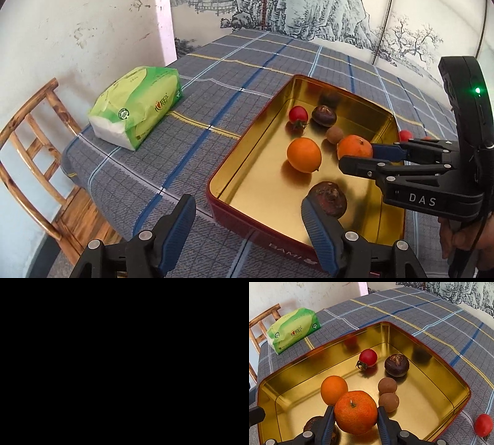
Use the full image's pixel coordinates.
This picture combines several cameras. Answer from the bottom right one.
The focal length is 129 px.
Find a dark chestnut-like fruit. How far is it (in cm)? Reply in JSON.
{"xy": [396, 364], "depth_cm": 17.1}
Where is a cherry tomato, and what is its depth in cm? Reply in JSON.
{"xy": [367, 358], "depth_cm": 18.7}
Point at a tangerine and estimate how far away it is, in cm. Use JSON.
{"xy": [356, 412], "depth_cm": 10.2}
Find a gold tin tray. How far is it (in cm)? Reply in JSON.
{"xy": [461, 390], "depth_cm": 11.4}
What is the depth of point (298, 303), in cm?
74.8
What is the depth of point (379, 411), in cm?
10.8
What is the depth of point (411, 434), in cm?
7.5
